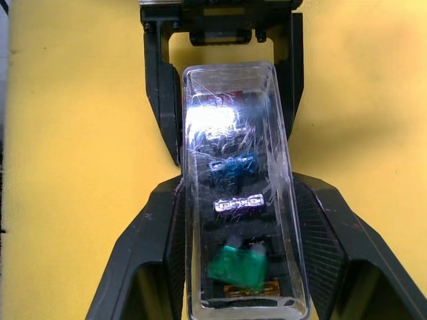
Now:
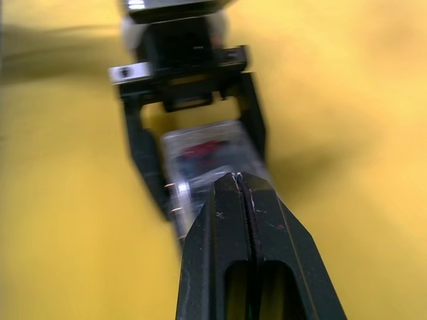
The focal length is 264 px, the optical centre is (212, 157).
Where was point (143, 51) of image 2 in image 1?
out of view
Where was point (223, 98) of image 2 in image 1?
[262, 39]
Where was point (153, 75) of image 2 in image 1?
[184, 0]
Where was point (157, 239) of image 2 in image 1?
hidden
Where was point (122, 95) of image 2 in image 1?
[145, 18]
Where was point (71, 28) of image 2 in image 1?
out of view
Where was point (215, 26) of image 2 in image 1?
out of view
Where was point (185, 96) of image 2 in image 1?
[217, 32]
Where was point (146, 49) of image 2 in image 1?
out of view
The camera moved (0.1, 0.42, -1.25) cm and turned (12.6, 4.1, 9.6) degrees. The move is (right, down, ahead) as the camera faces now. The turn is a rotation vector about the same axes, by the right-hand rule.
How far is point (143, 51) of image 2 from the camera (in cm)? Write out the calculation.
Match in image 1: out of view, so can't triangulate
Estimated depth ≈ 15.8 cm
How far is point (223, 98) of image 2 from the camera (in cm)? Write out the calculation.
Match in image 1: (262, 39)
Lens distortion: small
Without the rotation = (262, 39) rotated by (-12.6, -4.1, -9.6) degrees = (226, 99)
Shift in x = 226 − 223 = 3 px, too small to triangulate
Estimated depth ≈ 18.7 cm
